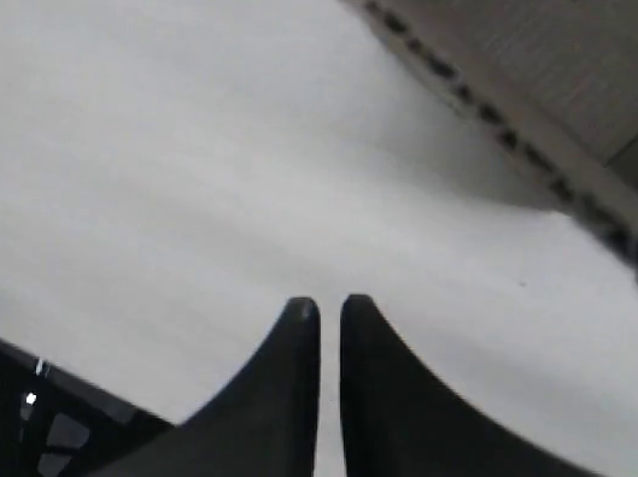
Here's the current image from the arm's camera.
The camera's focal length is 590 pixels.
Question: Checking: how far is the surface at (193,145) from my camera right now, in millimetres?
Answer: It's 332 mm away.

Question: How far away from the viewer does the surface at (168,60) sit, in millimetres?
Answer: 336 mm, roughly.

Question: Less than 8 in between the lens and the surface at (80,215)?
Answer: nope

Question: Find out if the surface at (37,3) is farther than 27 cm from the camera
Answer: yep

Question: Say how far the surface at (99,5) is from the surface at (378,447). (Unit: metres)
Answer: About 0.347 m, straight-line.

